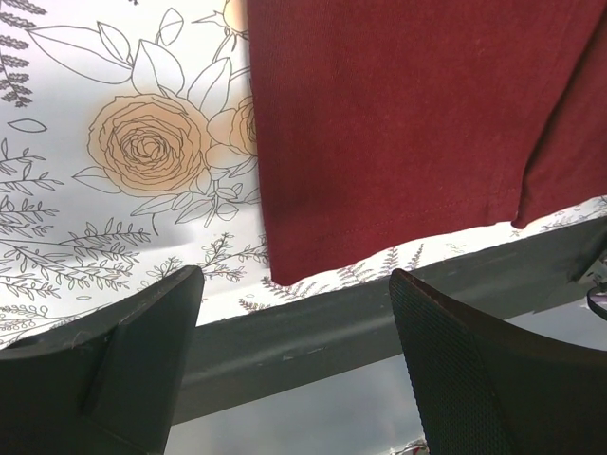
distance from camera to the dark bar at (332, 322) ... 25.2 centimetres
camera depth of the surface at (435, 413) ... 9.9 centimetres
the surface at (353, 47) depth (from camera) ... 12.1 centimetres
the dark bar at (332, 322) → the surface at (107, 171) length ... 17.3 centimetres
the surface at (107, 171) depth estimate ... 12.9 centimetres
sensor-to-surface at (263, 94) distance ... 12.2 centimetres
direct distance the surface at (263, 94)–the surface at (335, 185) ... 5.2 centimetres
less depth (the surface at (485, 286) vs the surface at (243, 295)) ... the surface at (243, 295)
